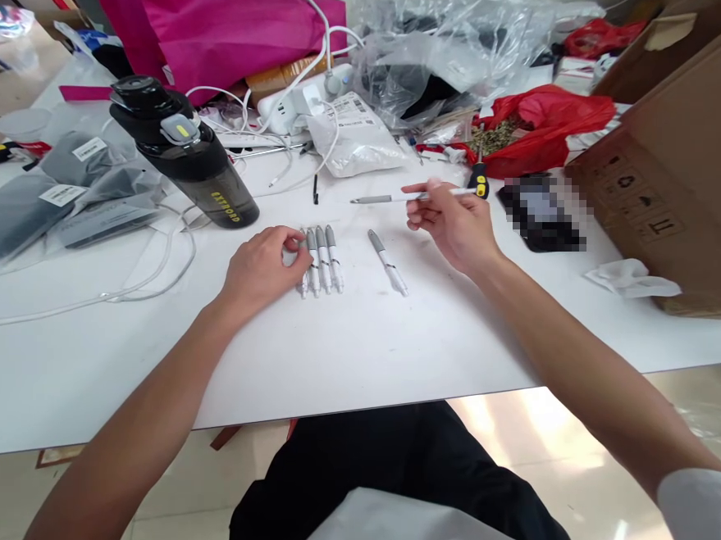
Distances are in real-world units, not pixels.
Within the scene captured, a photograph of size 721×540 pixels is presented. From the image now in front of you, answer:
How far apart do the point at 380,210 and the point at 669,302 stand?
1.416ft

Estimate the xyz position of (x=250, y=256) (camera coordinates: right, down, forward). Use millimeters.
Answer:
(-133, -22, 299)

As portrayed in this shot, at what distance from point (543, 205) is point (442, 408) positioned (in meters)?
0.448

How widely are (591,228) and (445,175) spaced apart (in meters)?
0.268

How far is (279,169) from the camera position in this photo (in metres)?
0.461

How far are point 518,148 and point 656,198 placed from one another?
7.91 inches

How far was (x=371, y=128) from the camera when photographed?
438 mm

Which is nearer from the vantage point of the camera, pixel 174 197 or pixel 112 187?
pixel 112 187

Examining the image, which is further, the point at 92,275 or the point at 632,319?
the point at 632,319

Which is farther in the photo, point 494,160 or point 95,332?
point 494,160

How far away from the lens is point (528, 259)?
0.418 metres

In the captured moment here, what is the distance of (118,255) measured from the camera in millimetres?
359

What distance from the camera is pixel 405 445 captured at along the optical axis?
1.153 ft

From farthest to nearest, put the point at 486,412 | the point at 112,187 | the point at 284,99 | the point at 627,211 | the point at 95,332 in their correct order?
the point at 486,412
the point at 284,99
the point at 627,211
the point at 112,187
the point at 95,332

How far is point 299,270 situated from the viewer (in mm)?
330

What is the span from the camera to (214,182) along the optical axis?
0.302 metres

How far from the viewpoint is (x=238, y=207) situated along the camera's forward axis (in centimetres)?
37.3

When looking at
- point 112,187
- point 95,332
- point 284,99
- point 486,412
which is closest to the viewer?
point 95,332

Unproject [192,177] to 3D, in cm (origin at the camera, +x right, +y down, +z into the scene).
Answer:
(-19.8, -14.4, 28.5)

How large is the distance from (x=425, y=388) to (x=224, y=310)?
262 millimetres

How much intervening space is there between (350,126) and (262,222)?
26.6 centimetres

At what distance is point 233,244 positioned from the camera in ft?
1.262

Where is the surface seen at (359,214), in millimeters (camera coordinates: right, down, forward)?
(-4, -122, 423)
